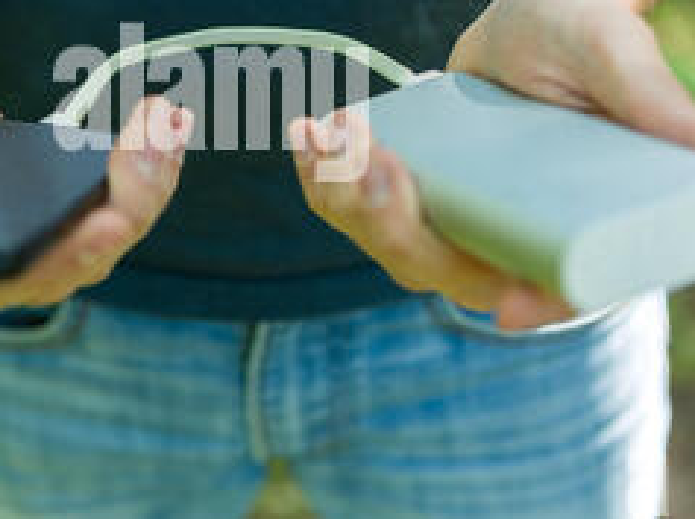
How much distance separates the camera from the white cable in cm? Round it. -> 79 centimeters
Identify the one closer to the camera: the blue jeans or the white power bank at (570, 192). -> the white power bank
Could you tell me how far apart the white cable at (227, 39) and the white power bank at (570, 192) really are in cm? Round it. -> 18 centimeters
